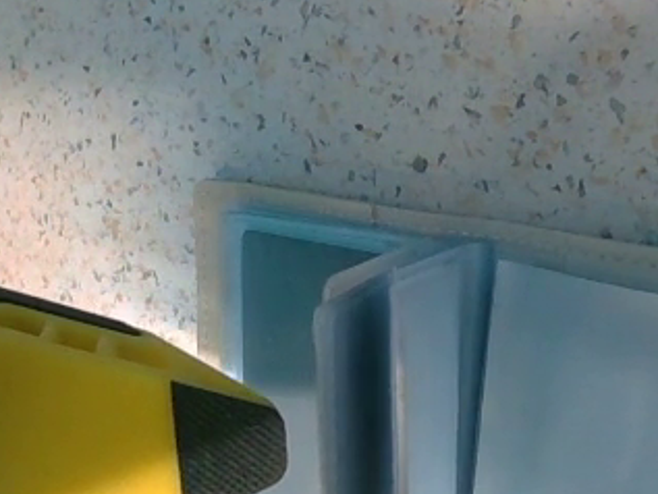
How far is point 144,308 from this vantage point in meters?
0.23

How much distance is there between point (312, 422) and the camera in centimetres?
18.9

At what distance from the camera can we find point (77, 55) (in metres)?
0.24

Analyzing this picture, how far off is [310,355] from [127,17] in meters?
0.10

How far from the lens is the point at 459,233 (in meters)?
0.16

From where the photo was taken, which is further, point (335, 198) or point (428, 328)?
point (335, 198)

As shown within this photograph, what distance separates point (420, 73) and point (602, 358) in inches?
2.57

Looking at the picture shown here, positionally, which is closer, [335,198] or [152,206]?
[335,198]

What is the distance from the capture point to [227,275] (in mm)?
208

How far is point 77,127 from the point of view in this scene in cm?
24.5

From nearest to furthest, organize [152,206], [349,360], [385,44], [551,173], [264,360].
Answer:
[349,360] → [551,173] → [385,44] → [264,360] → [152,206]

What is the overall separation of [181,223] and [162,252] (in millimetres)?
12

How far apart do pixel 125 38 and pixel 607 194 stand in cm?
14.0

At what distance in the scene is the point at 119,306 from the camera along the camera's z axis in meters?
0.24

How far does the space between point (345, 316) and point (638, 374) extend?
5.4 centimetres

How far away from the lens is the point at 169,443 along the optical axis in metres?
0.15

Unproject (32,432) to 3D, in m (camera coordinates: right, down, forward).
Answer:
(-0.051, 0.032, 0.143)

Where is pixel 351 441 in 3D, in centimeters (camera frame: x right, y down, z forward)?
(0.4, 3.0, 12.5)

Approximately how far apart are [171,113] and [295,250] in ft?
0.18

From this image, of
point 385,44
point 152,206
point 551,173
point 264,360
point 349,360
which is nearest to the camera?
point 349,360

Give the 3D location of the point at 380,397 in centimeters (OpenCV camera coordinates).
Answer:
(0.8, 2.4, 12.6)

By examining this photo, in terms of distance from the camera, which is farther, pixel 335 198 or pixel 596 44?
pixel 335 198

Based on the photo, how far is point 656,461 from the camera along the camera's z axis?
134mm
